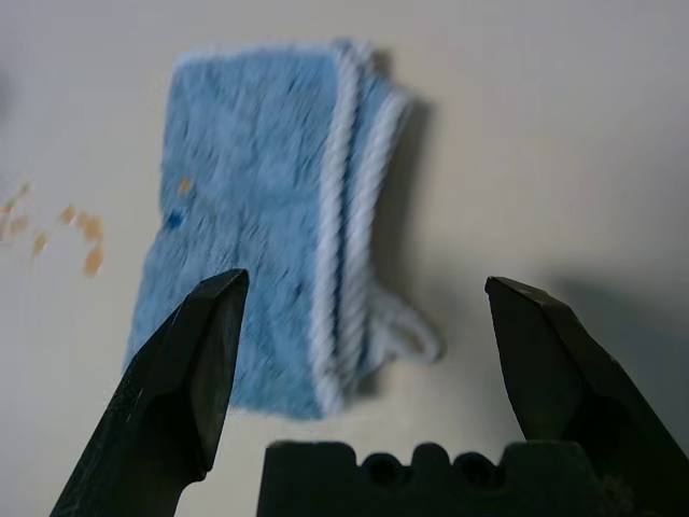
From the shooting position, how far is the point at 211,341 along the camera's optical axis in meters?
0.089

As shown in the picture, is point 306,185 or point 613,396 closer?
point 613,396

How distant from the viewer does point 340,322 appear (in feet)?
0.549

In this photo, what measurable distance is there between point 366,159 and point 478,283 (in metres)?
0.065

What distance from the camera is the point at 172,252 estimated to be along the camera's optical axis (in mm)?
218

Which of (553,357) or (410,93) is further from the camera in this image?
(410,93)

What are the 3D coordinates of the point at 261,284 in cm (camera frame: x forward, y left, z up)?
(18.5, 3.4, -1.2)

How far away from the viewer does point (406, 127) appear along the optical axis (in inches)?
7.28

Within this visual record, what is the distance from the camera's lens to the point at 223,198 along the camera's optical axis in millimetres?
201

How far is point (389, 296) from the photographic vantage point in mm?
171

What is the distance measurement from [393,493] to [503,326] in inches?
2.74

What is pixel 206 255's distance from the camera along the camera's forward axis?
8.01 inches

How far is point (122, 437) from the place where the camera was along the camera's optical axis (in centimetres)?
6.5

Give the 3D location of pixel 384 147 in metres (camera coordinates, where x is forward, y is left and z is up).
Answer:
(0.166, -0.018, 0.044)

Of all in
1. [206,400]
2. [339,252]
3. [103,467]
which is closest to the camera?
[103,467]

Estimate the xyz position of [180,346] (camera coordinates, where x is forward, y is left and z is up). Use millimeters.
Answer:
(82, 31, -17)

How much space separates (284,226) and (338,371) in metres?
0.064

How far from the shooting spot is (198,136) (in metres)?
0.218

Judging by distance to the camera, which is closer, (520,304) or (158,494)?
(158,494)

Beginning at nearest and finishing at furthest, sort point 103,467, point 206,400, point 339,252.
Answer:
point 103,467 → point 206,400 → point 339,252

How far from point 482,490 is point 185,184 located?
0.665ft

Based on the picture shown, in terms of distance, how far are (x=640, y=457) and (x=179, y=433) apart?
79 millimetres
